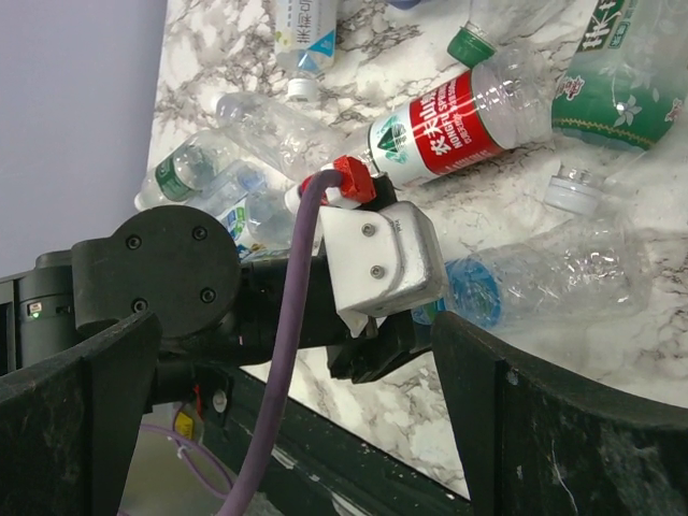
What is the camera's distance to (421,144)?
34.3 centimetres

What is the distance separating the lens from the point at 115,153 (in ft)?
2.61

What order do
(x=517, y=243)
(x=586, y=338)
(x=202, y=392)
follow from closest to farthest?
(x=586, y=338), (x=517, y=243), (x=202, y=392)

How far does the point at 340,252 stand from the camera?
208 mm

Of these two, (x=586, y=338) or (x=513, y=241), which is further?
(x=513, y=241)

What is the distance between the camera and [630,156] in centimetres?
30.6

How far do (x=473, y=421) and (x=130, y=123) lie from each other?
854 millimetres

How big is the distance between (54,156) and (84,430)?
78.6 cm

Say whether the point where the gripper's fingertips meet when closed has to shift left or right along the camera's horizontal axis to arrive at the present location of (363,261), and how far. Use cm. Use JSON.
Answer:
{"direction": "right", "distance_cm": 2.5}

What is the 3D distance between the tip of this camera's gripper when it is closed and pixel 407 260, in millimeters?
69

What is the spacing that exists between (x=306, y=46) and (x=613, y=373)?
378 mm

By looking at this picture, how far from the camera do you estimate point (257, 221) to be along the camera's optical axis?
0.47m

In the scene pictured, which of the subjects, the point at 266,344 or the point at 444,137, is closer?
the point at 266,344

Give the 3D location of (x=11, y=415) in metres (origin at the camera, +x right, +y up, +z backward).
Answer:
(-0.055, -0.026, -0.073)

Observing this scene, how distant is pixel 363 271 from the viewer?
0.20m

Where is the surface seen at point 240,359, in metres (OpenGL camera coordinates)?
(-0.056, -0.054, -0.246)

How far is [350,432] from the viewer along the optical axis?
1.480ft

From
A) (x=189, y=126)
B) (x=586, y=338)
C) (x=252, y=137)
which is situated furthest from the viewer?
(x=189, y=126)

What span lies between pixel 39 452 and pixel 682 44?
0.32 metres

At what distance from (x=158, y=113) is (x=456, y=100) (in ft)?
2.05

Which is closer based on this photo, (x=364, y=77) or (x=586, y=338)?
(x=586, y=338)

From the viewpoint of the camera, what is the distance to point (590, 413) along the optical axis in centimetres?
7.0

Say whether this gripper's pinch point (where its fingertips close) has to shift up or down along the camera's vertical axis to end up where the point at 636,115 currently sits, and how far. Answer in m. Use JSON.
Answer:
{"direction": "up", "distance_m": 0.095}

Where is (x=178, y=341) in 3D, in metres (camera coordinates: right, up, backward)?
(-0.069, -0.035, -0.191)

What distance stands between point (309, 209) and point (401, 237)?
4.1 cm

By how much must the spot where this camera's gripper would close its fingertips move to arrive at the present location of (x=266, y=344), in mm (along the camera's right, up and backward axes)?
(-25, -26, -94)

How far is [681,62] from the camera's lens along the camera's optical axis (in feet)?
0.82
